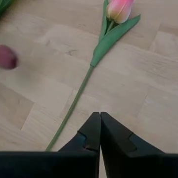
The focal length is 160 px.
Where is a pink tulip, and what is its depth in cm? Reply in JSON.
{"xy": [119, 9], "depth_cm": 21.7}
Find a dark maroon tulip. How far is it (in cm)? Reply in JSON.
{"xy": [5, 56], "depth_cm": 23.7}
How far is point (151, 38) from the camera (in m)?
0.228
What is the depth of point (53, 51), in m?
0.270
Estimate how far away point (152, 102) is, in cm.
20.8
